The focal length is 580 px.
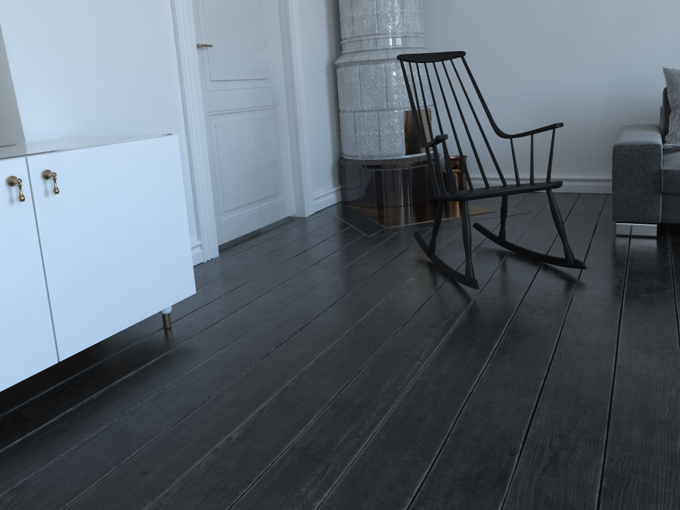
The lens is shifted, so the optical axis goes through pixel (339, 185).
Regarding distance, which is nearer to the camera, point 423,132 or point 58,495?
point 58,495

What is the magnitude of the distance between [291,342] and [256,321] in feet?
0.85

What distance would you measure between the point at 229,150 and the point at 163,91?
63 centimetres

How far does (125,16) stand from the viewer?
103 inches

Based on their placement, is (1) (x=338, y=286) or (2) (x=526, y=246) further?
(2) (x=526, y=246)

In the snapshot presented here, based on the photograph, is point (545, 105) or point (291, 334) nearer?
point (291, 334)

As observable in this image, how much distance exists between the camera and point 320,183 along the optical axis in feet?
13.8

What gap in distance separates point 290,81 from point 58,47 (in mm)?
1722

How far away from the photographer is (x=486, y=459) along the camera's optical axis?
1341 mm

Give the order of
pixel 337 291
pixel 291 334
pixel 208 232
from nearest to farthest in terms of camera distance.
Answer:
1. pixel 291 334
2. pixel 337 291
3. pixel 208 232

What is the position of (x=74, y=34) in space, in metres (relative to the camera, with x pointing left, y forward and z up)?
(1.09, 2.39, 0.62)

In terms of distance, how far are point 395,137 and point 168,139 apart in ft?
7.23

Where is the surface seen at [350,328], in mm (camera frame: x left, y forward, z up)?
(-37, 2117, -518)

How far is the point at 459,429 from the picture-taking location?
146cm

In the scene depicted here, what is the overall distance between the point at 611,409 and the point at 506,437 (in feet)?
1.01

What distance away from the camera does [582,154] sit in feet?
13.5

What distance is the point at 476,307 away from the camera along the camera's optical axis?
2.23m

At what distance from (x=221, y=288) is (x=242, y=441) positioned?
1.22 m

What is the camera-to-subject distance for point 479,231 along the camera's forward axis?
10.2 ft

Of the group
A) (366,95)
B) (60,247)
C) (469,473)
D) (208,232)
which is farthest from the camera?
(366,95)

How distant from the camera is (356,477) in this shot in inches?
51.6

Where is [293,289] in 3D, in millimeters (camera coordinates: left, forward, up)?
(202, 2563, -458)

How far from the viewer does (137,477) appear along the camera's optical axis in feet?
4.48
